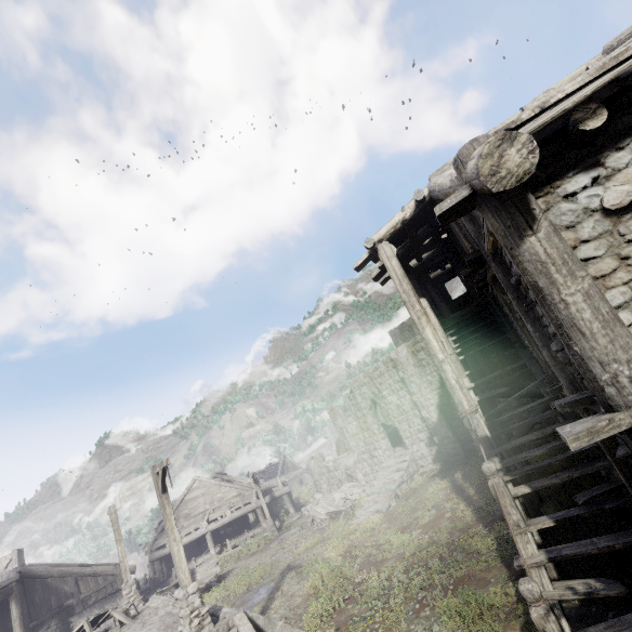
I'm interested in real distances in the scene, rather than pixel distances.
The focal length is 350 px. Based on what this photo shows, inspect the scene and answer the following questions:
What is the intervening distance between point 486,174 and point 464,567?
10.7 meters

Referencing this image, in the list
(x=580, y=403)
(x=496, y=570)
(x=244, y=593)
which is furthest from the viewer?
(x=244, y=593)

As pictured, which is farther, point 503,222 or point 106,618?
point 106,618

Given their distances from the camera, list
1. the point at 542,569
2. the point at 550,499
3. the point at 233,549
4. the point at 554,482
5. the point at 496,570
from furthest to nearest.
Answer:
1. the point at 233,549
2. the point at 550,499
3. the point at 496,570
4. the point at 554,482
5. the point at 542,569

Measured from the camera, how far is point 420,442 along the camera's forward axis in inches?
866

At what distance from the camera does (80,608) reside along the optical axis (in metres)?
22.0

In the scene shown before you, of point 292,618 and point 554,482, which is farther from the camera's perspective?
point 292,618

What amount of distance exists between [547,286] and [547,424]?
15981mm

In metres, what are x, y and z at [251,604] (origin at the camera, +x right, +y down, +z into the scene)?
(-2.75, 12.36, 15.14)

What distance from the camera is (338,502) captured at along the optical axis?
84.2ft

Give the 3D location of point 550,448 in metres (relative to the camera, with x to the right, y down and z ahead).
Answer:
(4.96, 2.80, 7.25)

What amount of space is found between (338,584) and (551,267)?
13453mm

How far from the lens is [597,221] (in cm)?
361

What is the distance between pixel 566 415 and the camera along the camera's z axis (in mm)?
7718

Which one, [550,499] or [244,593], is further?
[244,593]

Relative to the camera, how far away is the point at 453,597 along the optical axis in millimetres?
8192

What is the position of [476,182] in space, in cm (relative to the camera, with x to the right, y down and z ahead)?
(178, -148, 377)

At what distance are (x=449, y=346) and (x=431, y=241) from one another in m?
3.77

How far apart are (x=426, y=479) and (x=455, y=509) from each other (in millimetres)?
4697

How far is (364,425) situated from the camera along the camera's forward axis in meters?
25.5

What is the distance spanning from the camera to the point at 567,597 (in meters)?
5.39

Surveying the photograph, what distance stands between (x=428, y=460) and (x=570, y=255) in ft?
68.9

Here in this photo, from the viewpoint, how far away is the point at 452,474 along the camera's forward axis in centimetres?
1896
